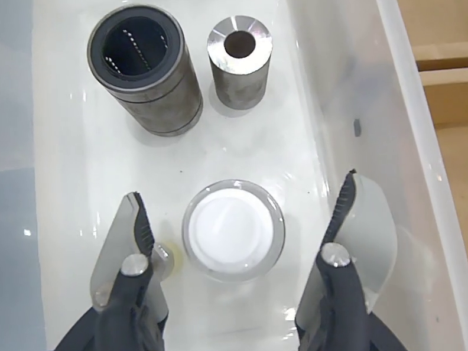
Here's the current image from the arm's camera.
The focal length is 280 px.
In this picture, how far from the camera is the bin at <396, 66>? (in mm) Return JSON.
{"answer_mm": 111}

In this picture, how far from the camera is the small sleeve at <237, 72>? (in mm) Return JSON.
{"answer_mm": 160}

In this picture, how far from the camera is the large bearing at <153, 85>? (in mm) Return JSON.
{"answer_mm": 140}

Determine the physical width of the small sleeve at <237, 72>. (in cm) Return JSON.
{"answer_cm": 3.4}

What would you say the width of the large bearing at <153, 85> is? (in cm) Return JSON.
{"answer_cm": 4.7}

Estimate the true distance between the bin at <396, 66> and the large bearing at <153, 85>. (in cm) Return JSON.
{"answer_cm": 11.1}

